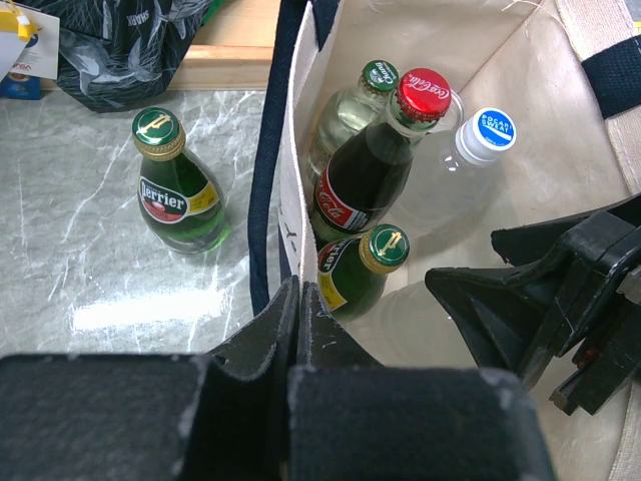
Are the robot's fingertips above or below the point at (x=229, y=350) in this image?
In the image, the robot's fingertips are above the point at (x=229, y=350).
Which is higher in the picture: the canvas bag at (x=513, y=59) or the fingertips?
The canvas bag at (x=513, y=59) is higher in the picture.
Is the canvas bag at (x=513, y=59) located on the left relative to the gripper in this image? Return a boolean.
False
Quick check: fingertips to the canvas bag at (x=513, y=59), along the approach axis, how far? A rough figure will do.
Estimated 8 inches.
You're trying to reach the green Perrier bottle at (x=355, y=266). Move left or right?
Hmm, right.
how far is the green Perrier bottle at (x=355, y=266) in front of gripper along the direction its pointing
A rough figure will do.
It's 3 inches.
